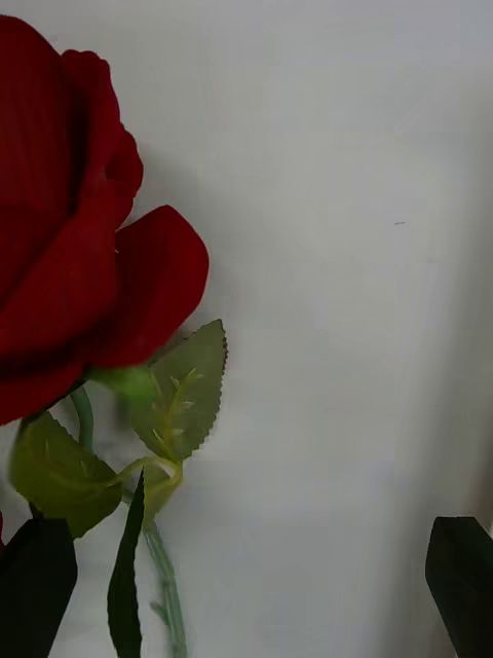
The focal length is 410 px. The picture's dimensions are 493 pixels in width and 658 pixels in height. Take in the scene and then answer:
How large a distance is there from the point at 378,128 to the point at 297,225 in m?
0.04

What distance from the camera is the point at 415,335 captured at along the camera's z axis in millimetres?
153

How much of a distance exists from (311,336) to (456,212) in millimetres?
68

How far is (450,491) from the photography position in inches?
6.90

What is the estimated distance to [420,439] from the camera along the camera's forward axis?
166 mm

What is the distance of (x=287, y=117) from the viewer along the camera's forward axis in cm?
12.6

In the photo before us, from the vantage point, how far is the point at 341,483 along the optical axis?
0.541 ft

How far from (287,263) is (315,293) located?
1.5 centimetres

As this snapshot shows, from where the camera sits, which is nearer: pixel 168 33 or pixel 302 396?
pixel 168 33

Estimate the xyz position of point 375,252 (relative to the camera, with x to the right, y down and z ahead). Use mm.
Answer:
(47, -27, 142)

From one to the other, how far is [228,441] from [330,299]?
0.211ft

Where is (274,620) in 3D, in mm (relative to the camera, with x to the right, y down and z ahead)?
(15, 129, 178)

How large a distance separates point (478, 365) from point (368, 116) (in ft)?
0.34

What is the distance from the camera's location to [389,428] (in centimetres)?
16.2

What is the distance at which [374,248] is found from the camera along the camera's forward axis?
14.1 cm

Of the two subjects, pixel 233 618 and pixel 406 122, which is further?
pixel 233 618

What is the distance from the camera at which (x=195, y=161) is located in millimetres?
125

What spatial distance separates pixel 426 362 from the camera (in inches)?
6.16

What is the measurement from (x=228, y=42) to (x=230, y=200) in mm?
45

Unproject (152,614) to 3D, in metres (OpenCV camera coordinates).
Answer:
(-0.037, 0.118, 0.167)
